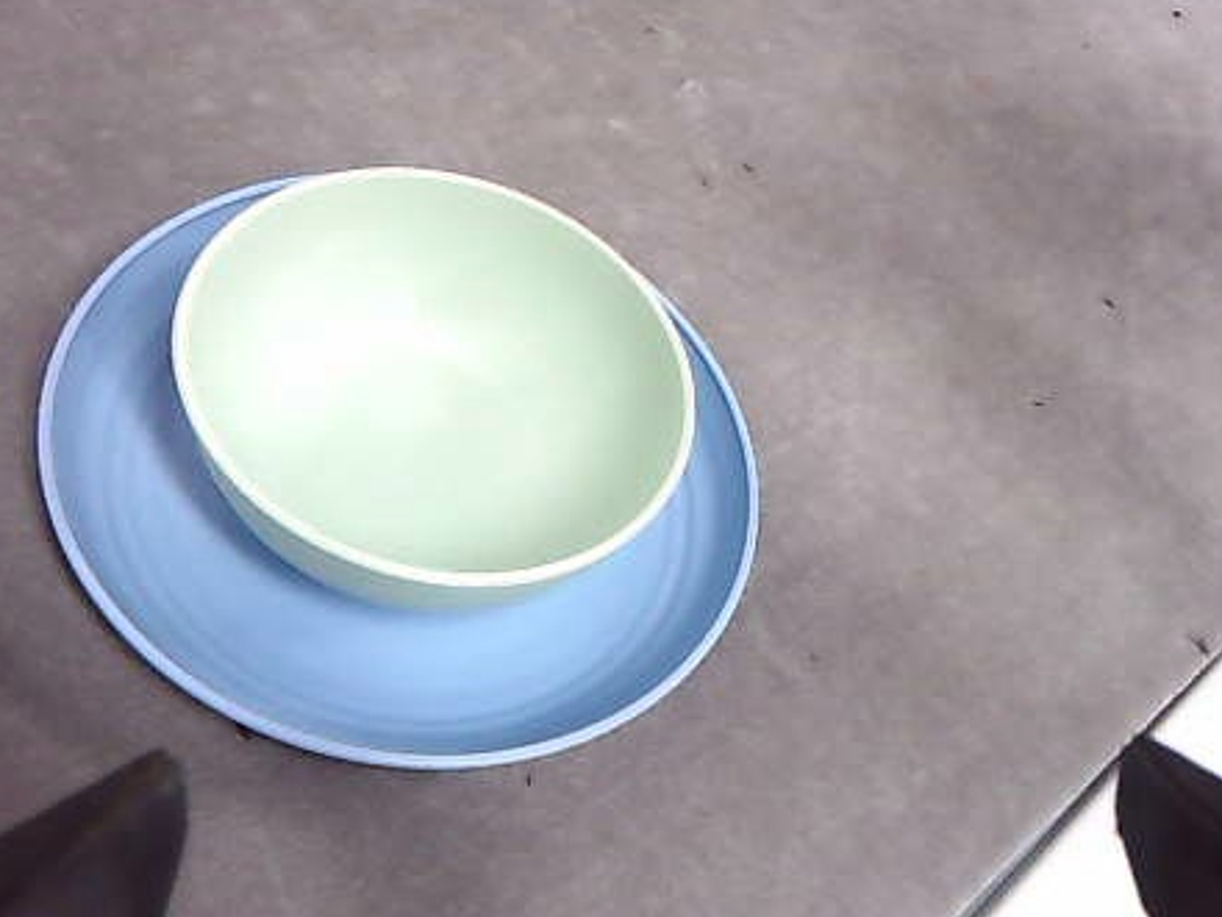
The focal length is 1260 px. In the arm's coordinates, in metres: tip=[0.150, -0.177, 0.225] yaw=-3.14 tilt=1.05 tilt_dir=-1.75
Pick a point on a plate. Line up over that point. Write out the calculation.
Plate: pixel (323, 671)
Going straight down, the gripper lands: below the picture
Offset right in the picture ≈ -0.034 m
Offset up in the picture ≈ 0.113 m
Picture right, in the arm's axes = (cos(yaw), sin(yaw)) = (cos(-3.14), sin(-3.14)) = (-1.000, -0.002)
Picture up, in the arm's axes = (-sin(yaw), cos(yaw)) = (0.002, -1.000)
Move = offset right × picture right + offset up × picture up = -0.034 × (-1.000, -0.002) + 0.113 × (0.002, -1.000) = (0.034, -0.113) m
Goal = tip + move = (0.150, -0.177) + (0.034, -0.113) = (0.184, -0.290) m
Length of the move = √(0.034² + (-0.113)²) = 0.118 m
Lined up to begin with (within 0.02 m)? 0.118 ≥ 0.02, so no
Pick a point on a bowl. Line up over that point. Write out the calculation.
Bowl: pixel (434, 390)
Going straight down, the gripper lands: below the picture
Offset right in the picture ≈ -0.016 m
Offset up in the picture ≈ 0.210 m
Picture right, in the arm's axes = (cos(yaw), sin(yaw)) = (cos(-3.14), sin(-3.14)) = (-1.000, -0.002)
Picture up, in the arm's axes = (-sin(yaw), cos(yaw)) = (0.002, -1.000)
Move = offset right × picture right + offset up × picture up = -0.016 × (-1.000, -0.002) + 0.210 × (0.002, -1.000) = (0.016, -0.210) m
Goal = tip + move = (0.150, -0.177) + (0.016, -0.210) = (0.166, -0.387) m
Length of the move = √(0.016² + (-0.210)²) = 0.211 m
Lined up to begin with (within 0.02 m)? 0.211 ≥ 0.02, so no
